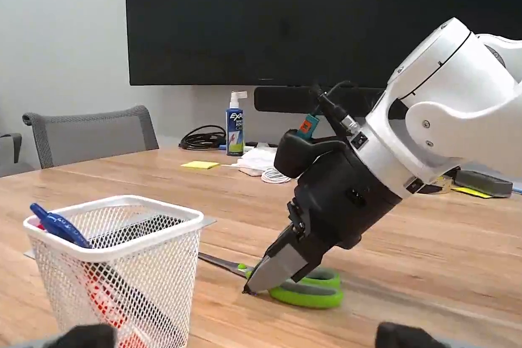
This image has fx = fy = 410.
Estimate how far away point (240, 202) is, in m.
0.740
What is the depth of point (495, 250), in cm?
52.7
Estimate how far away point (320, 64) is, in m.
1.112
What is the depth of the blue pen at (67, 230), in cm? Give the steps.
Actual span ≈ 3.6 cm
Opposite edges: (33, 213), (87, 240)
Span in the image = √((87 − 33)² + (240 − 213)²) = 60 px
Distance = focal length × actual span / span in the image = 410 × 3.6 / 60 = 24.6 cm
